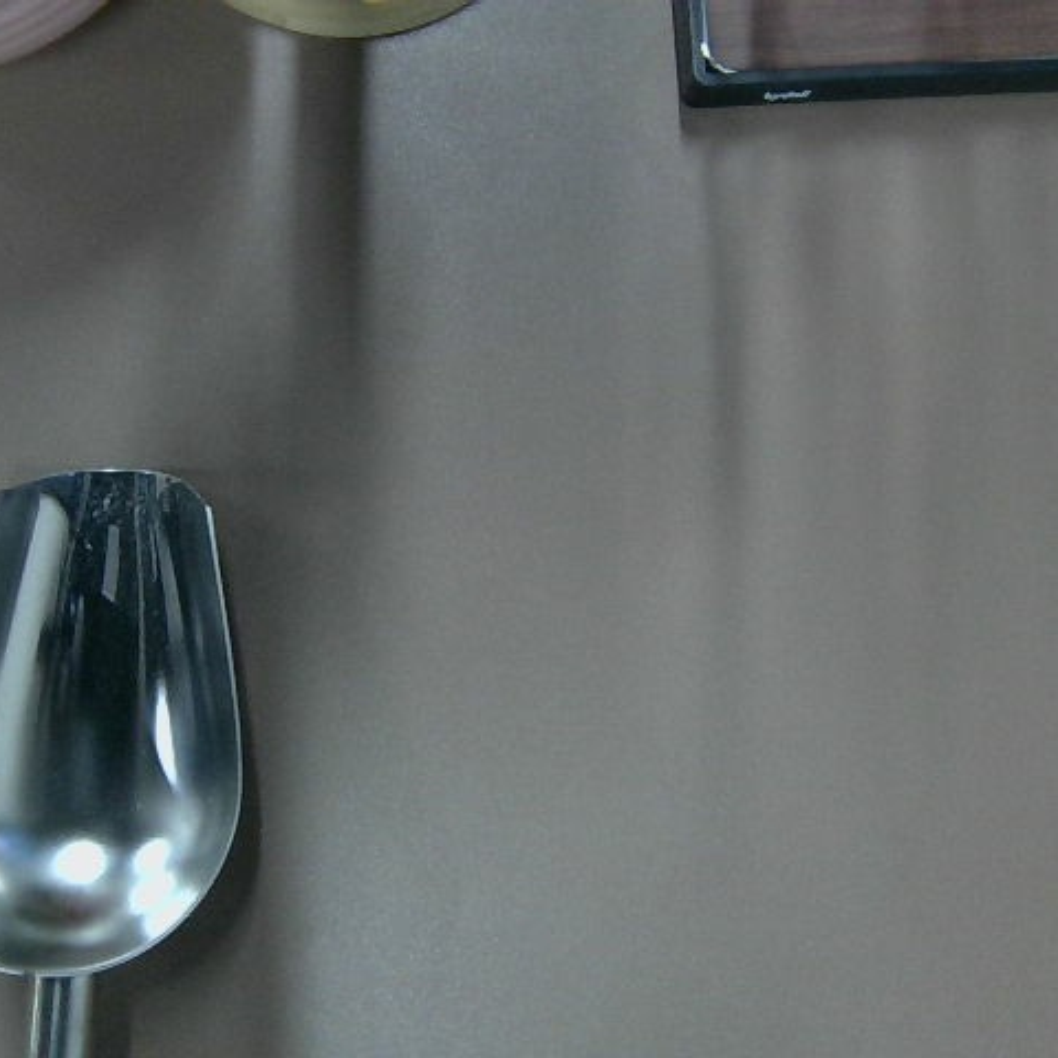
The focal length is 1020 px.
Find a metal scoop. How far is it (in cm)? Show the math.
Location: (67, 799)
Edge pixels: (24, 973), (149, 472)
Apparent size = √((149 − 24)² + (973 − 472)²) = 516 px
True size ≈ 14.7 cm
Depth = focal length × true size / apparent size = 1020 × 14.7 / 516 = 29.1 cm
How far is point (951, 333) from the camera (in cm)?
34.7
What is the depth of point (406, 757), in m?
0.33
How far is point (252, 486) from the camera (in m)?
0.33
